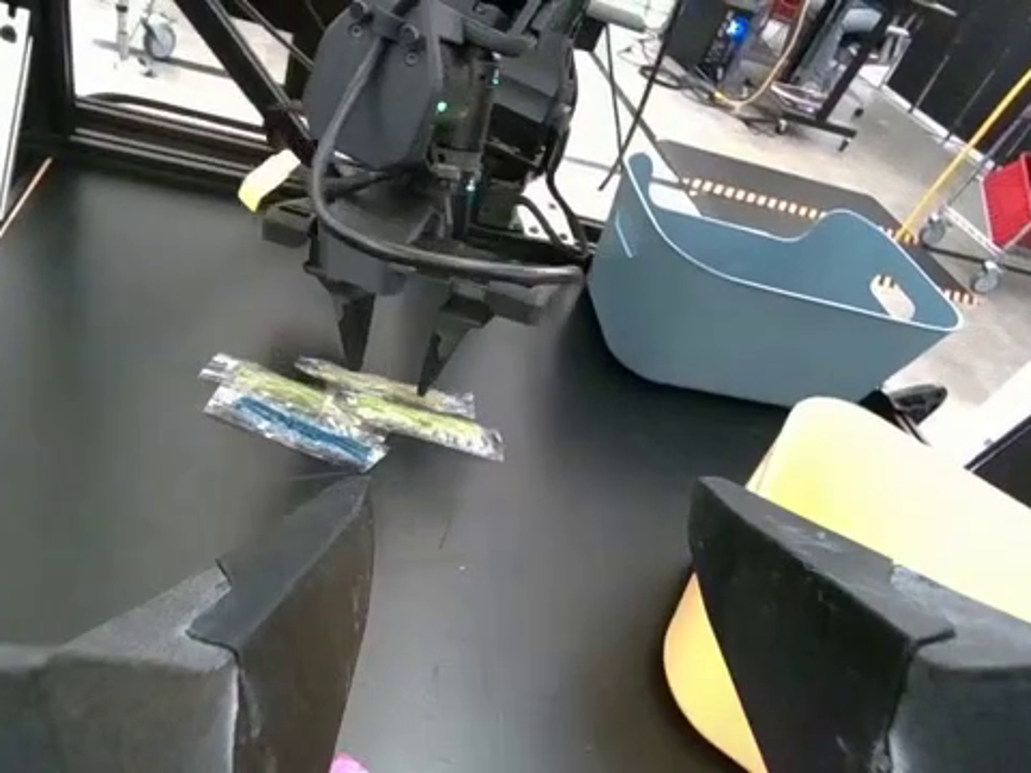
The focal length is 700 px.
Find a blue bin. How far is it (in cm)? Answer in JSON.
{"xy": [744, 314], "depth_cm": 50.2}
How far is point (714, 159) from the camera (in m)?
3.431
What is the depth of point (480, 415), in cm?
48.0
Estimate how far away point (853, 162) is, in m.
4.164
